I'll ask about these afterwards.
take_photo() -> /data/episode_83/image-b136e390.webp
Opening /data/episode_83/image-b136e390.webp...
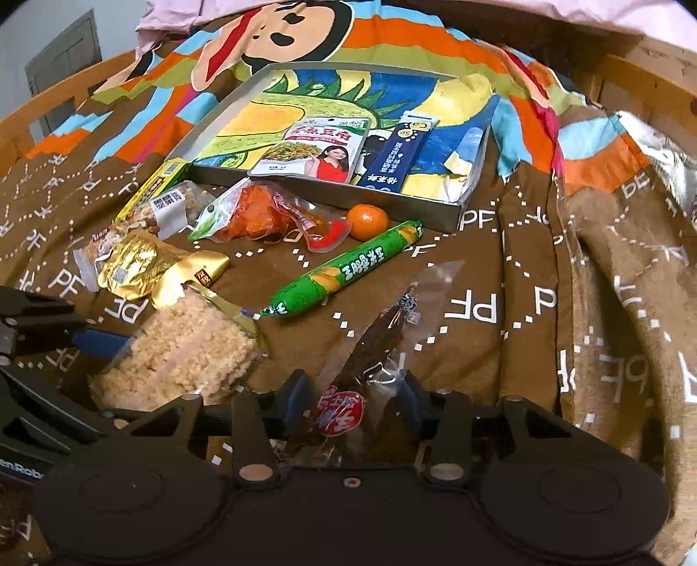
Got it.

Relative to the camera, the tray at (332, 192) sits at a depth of 26.2 centimeters.
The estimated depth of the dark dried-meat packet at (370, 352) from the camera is 15.7 centimeters.
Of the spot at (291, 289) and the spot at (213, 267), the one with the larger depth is the spot at (213, 267).
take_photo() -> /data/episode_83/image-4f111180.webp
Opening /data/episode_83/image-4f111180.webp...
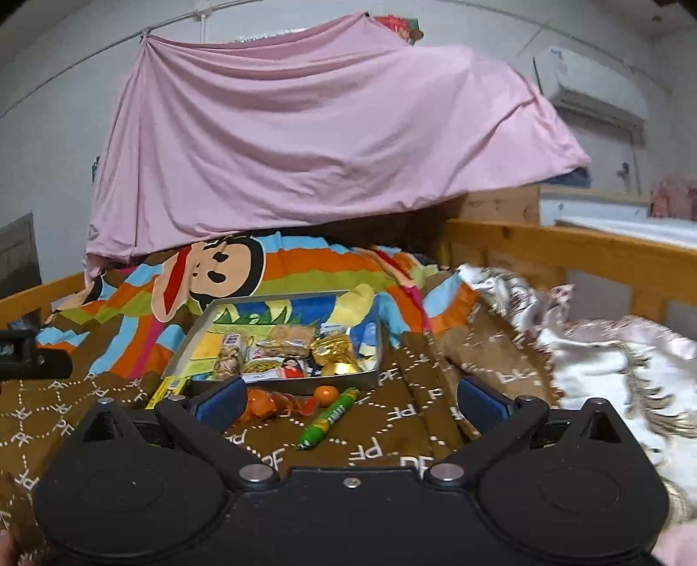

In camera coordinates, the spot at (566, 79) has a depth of 95.8 centimeters.
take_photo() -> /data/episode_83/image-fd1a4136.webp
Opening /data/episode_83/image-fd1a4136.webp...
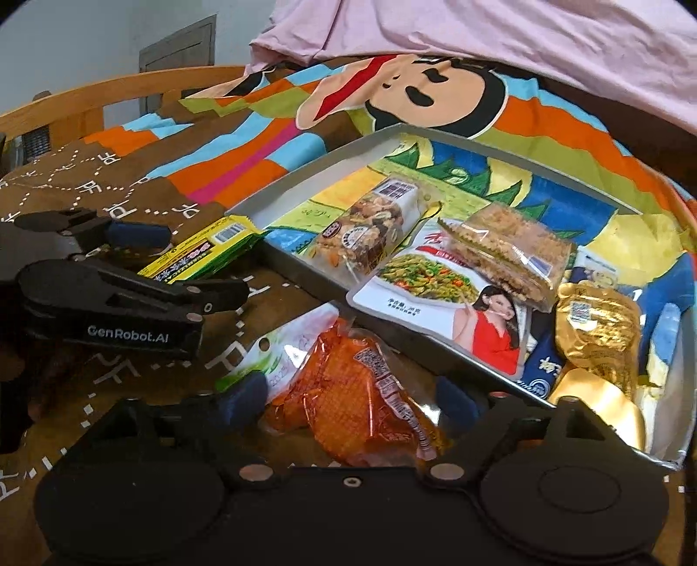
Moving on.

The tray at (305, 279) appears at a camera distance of 20.1 centimeters.
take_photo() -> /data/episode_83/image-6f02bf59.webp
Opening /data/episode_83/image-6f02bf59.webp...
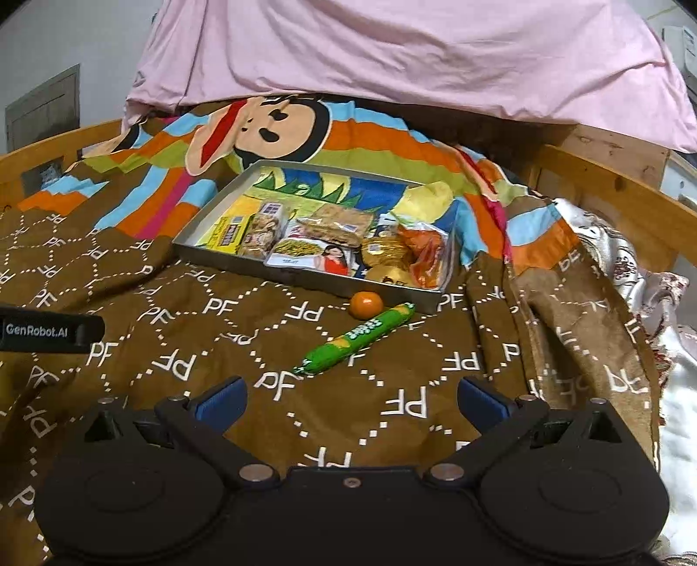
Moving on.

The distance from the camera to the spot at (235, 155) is 54.8 centimeters.
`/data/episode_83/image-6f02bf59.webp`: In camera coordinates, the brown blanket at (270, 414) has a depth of 21.3 centimeters.
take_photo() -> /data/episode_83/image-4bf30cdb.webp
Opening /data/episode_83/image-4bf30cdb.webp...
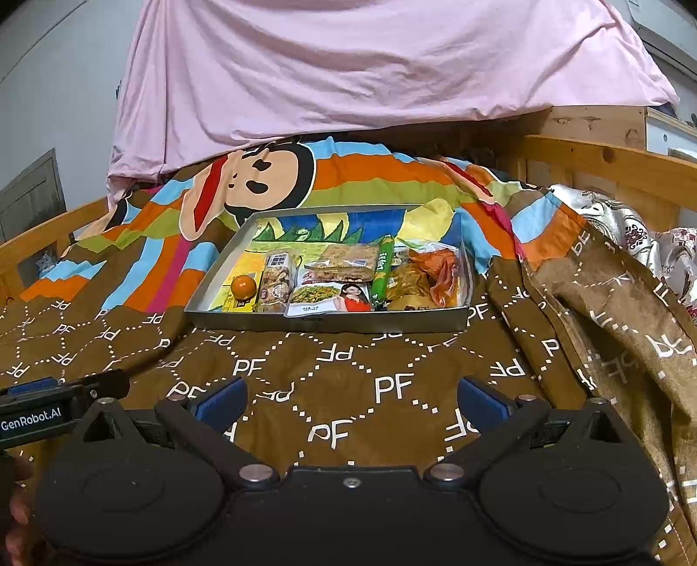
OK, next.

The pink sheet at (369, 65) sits 57.6 centimeters from the camera.
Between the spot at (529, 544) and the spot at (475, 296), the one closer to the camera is the spot at (529, 544).
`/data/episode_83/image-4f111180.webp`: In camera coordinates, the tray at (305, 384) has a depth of 42.9 centimeters.
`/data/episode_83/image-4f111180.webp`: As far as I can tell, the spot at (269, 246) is 79.1 centimeters from the camera.
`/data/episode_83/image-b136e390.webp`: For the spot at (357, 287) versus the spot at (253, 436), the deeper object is the spot at (357, 287).
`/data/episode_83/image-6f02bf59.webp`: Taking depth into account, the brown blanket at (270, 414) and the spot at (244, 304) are 15.4 centimeters apart.
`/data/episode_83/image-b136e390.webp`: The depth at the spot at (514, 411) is 7.9 centimeters.
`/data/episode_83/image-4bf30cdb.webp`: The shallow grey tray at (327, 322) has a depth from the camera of 34.4 centimeters.
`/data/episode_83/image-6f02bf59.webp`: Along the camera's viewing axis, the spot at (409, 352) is 27.1 centimeters out.
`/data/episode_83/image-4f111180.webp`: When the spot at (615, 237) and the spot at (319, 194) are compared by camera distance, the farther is the spot at (319, 194).
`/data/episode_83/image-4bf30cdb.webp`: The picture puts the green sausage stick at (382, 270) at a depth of 38.6 centimeters.
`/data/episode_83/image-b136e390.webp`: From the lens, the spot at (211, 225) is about 27.8 centimeters away.
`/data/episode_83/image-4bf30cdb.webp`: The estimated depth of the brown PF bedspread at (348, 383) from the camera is 27.0 centimeters.
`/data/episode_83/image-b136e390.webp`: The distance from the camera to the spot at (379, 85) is 38.5 centimeters.
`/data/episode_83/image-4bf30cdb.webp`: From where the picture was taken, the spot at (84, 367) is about 28.2 centimeters away.
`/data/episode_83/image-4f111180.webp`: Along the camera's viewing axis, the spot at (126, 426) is 6.4 centimeters out.
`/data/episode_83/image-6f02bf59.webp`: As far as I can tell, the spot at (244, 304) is 33.4 centimeters from the camera.
